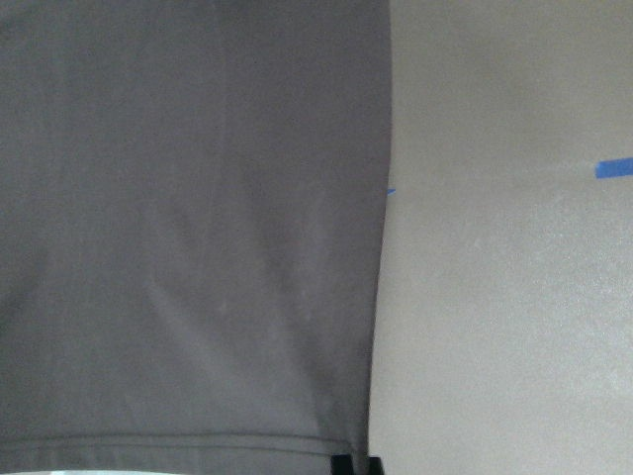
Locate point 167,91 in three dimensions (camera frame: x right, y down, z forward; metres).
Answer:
(-0.108, -0.104, 0.328)

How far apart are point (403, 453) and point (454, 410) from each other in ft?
0.18

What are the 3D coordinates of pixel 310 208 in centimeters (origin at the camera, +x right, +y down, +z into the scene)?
(-0.5, -1.8, 30.3)

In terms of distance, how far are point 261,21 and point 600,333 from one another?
0.957ft

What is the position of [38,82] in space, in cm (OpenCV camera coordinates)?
(-22.0, -12.1, 35.8)

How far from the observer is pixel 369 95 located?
29.1 centimetres

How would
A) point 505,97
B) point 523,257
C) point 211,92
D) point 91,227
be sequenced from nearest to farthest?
point 505,97 → point 523,257 → point 211,92 → point 91,227

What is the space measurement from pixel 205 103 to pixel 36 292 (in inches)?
7.83

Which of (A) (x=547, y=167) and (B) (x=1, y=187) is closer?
(A) (x=547, y=167)

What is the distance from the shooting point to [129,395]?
1.058 feet

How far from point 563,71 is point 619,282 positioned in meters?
0.13

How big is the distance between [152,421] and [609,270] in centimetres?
31.1

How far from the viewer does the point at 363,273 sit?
30.4 cm

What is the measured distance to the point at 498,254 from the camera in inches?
11.50

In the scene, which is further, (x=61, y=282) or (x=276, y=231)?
(x=61, y=282)

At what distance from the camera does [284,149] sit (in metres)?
0.31

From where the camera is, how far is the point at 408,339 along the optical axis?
32.1 centimetres

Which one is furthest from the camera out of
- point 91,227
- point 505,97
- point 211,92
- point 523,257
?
point 91,227

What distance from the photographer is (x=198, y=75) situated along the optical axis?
318 mm

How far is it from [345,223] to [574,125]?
0.14m

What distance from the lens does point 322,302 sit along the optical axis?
11.68 inches

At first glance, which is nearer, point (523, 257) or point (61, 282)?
point (523, 257)

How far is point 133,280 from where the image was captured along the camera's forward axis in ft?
1.09
